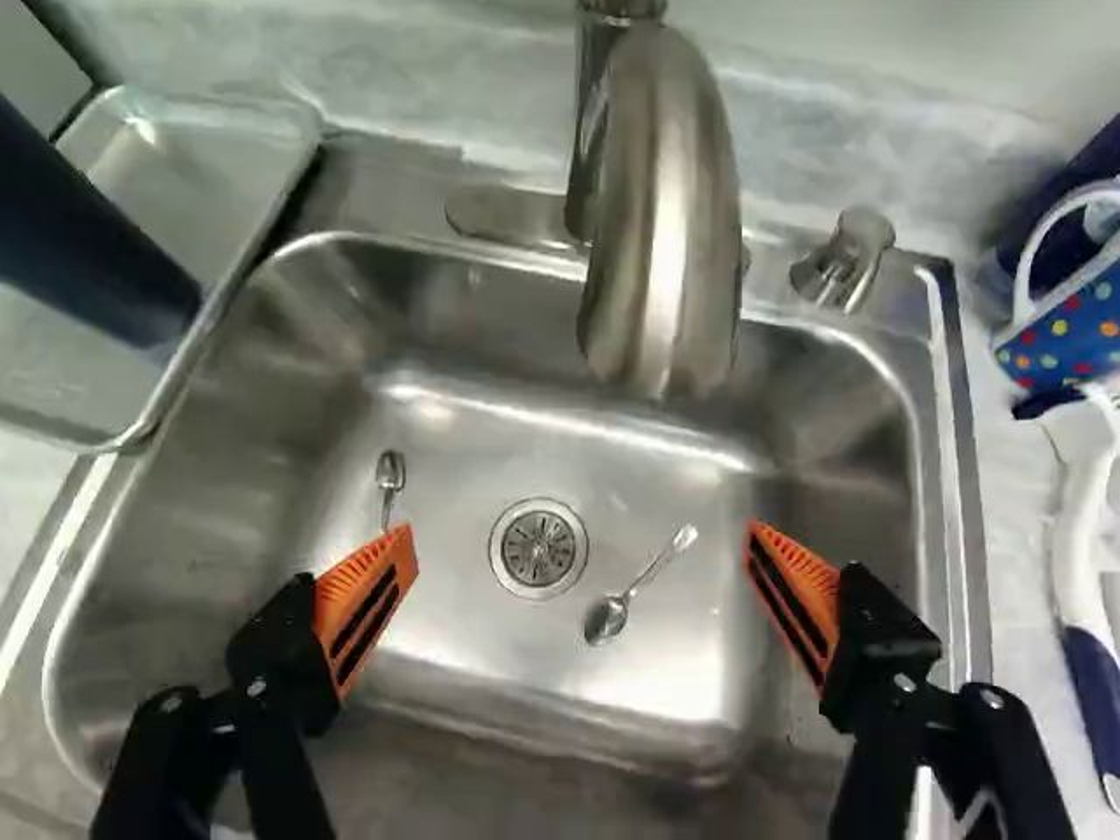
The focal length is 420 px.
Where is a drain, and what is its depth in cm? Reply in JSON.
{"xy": [538, 548], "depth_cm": 48.5}
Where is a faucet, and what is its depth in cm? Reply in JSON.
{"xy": [657, 263], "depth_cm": 11.4}
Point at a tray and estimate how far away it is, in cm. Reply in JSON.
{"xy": [251, 217], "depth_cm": 35.3}
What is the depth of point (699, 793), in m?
0.38
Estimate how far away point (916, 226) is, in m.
0.37
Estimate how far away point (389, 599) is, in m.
0.16
